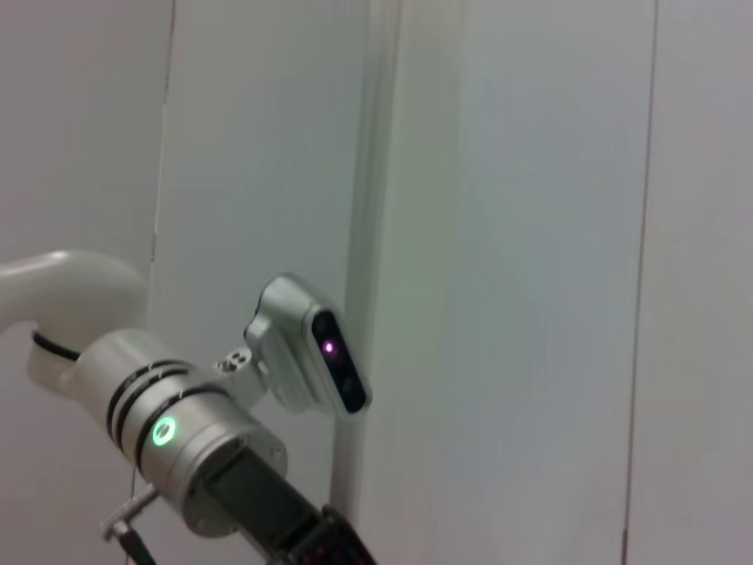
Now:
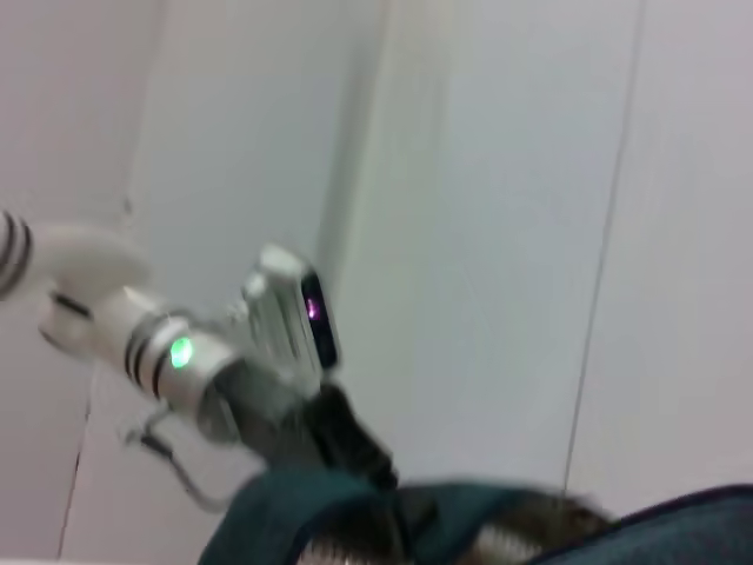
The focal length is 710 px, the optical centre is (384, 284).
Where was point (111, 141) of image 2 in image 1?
[137, 186]
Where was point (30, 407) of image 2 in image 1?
[86, 465]
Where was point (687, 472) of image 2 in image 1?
out of view
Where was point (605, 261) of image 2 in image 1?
[652, 264]
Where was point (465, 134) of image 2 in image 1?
[487, 132]
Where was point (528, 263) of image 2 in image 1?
[567, 271]
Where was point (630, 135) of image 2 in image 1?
[665, 111]
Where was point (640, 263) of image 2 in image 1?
[694, 262]
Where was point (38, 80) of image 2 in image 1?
[58, 134]
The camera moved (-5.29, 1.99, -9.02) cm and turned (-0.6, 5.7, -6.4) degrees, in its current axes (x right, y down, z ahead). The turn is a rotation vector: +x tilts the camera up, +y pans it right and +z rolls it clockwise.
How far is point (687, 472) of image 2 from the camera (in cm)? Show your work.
Same point in image 1: out of view, so can't triangulate
Depth by eye ≈ 53.7 cm
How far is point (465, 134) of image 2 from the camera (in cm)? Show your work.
Same point in image 1: (487, 132)
Lens distortion: small
Without the rotation = (487, 132) rotated by (0.6, -5.7, 6.4) degrees = (432, 134)
Shift in x = 432 − 465 = -33 px
Pixels from centre = 432 − 384 = 48 px
Depth = (focal length × move right − pixels from centre × move ahead) / shift = (710 × (-5.29) − 48 × (-9.02)) / (-33) = (-3755.9 − (-432.96)) / (-33) = -3322.94 / (-33) = 100.7 cm
